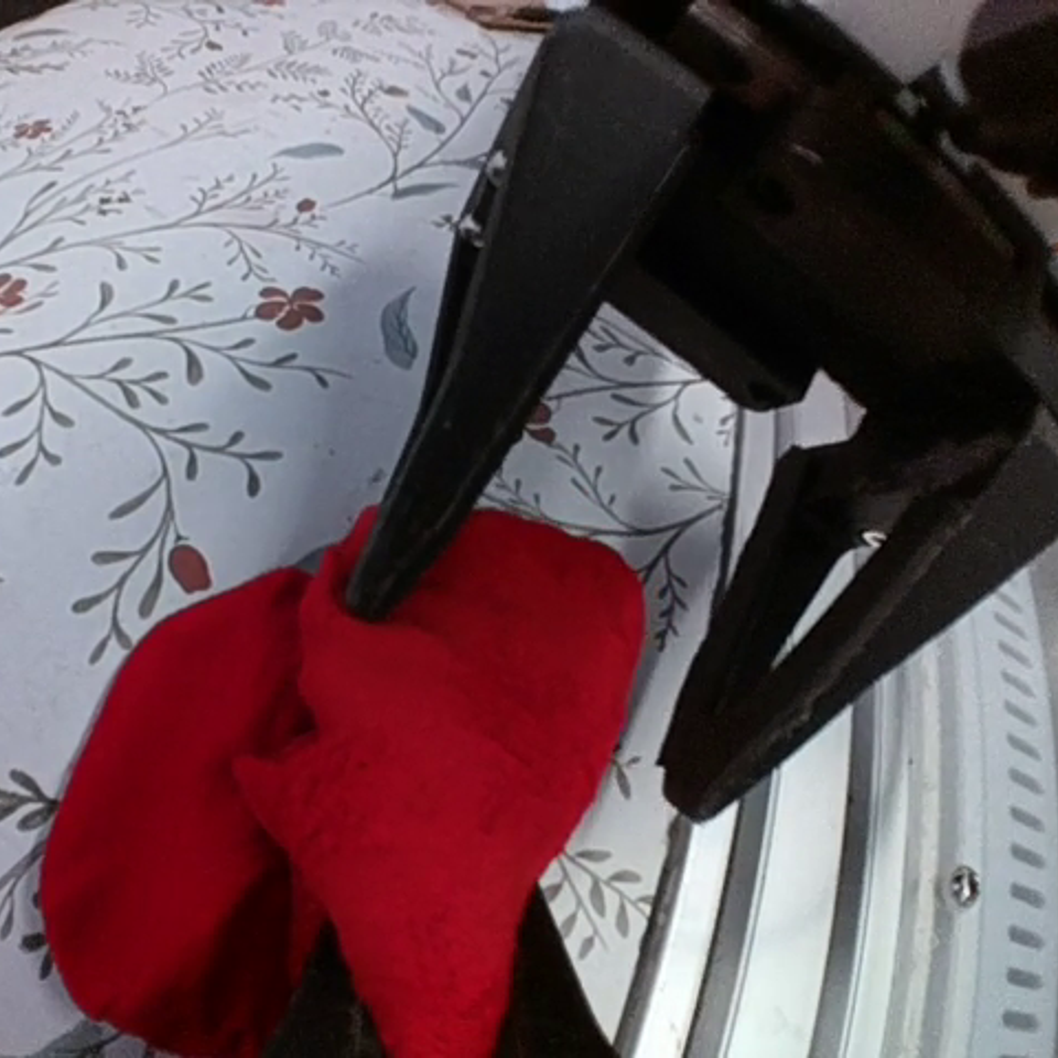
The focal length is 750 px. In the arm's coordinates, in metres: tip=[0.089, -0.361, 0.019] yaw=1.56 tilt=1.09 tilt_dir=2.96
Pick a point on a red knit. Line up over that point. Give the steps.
Red knit: pixel (446, 772)
Spot straight below the gripper: (438, 898)
Offset right in the image: about -0.008 m
Offset up in the image: about 0.010 m
Image right, in the arm's axes = (cos(yaw), sin(yaw)) = (cos(1.56), sin(1.56)) = (0.011, 1.000)
Image up, in the arm's axes = (-sin(yaw), cos(yaw)) = (-1.000, 0.011)
Move = offset right * image right + offset up * image up = -0.008 * (0.011, 1.000) + 0.010 * (-1.000, 0.011) = (-0.010, -0.008) m
Goal = tip + move = (0.089, -0.361) + (-0.010, -0.008) = (0.079, -0.369) m
Length of the move = sqrt((-0.010)^2 + (-0.008)^2) = 0.013 m
Lined up already (within 0.02 m)? 0.013 < 0.02, so yes
